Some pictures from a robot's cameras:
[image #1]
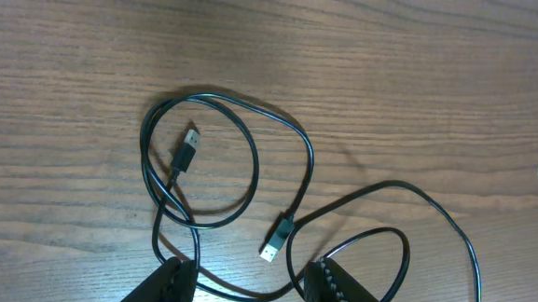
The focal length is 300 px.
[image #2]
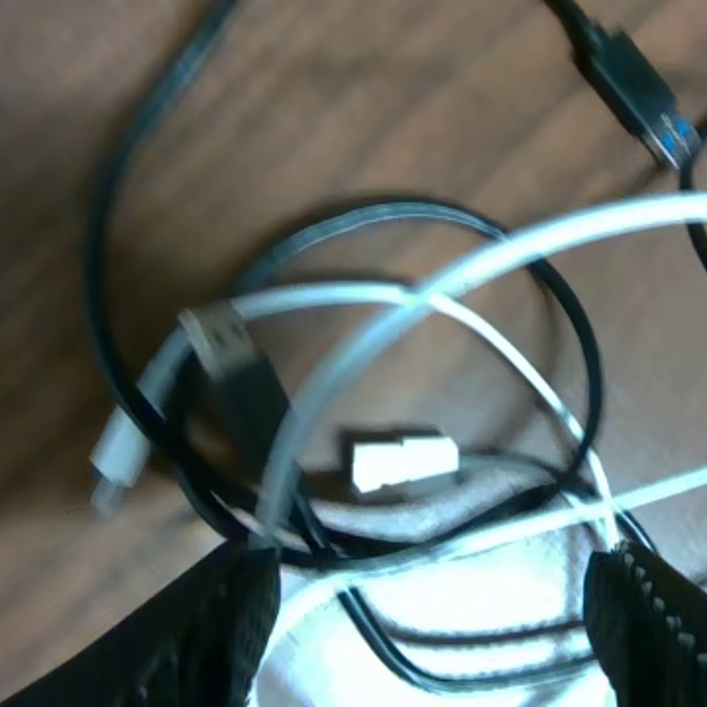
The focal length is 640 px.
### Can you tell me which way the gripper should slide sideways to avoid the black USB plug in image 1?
right

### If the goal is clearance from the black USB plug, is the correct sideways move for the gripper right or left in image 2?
left

